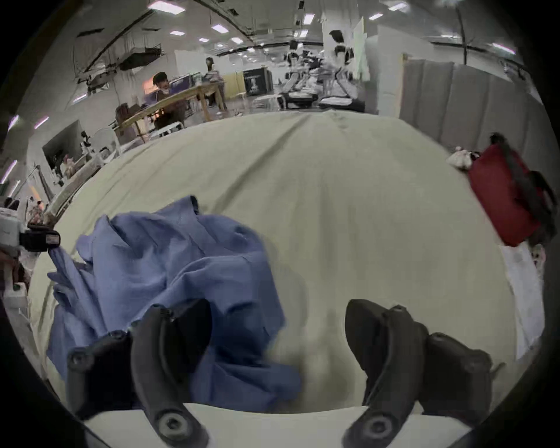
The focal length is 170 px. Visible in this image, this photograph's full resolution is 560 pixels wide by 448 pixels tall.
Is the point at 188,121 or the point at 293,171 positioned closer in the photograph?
the point at 293,171

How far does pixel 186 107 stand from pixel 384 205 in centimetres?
286.6

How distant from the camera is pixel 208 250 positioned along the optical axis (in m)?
0.169

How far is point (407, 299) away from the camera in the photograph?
0.111 meters

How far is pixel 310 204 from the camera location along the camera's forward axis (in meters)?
0.200

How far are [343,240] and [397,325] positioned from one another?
10.0 centimetres

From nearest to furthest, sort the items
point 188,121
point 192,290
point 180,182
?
point 192,290 → point 180,182 → point 188,121

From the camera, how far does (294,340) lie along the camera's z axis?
10.5 centimetres

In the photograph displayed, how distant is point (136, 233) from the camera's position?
209 millimetres

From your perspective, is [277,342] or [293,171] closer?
[277,342]

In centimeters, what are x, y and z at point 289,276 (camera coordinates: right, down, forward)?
(0.8, 4.6, 14.2)

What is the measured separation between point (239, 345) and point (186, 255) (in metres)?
0.124

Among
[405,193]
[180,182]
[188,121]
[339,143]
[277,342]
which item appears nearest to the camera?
[277,342]

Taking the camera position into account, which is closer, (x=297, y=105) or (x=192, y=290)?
(x=192, y=290)

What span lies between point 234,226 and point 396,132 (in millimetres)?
580

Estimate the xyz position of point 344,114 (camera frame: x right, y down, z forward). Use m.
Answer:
(0.268, -0.461, 0.564)

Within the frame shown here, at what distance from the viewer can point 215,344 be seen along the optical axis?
132 millimetres

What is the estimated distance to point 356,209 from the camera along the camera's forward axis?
0.189 metres

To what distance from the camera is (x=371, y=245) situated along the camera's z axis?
15.5 centimetres

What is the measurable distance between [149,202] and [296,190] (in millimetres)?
265

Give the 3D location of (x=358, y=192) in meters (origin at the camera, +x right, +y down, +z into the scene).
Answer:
(0.108, -0.043, 0.211)

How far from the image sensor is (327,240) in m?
0.164

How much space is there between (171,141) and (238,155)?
481mm
